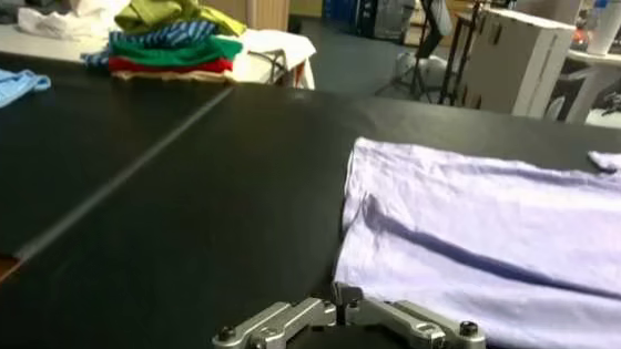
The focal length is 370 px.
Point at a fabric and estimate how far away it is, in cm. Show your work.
Position in the image: (145, 16)
Endpoints: (117, 16), (231, 17)
Size in the image = √((231 - 117)² + (17 - 16)²) = 114 px
Physical size ≈ 22.3 cm
Depth = focal length · physical size / size in the image = 370 · 22.3 / 114 = 72.4 cm
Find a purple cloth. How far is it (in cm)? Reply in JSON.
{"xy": [527, 248], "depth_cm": 32.6}
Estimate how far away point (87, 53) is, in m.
0.729
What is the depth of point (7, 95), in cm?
52.9
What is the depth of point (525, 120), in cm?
63.1
